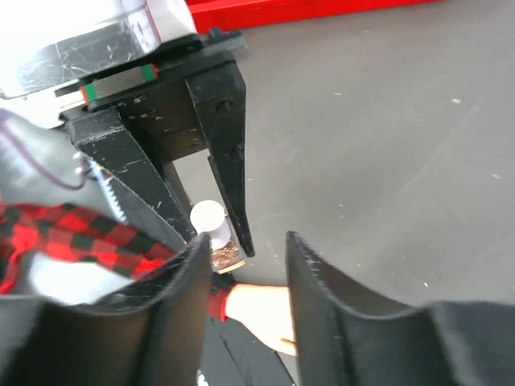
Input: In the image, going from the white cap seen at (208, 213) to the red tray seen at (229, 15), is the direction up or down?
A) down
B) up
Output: B)
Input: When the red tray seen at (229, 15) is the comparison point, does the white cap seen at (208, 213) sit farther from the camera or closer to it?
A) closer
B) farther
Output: A)
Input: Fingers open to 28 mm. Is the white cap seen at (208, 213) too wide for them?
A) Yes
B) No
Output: B)
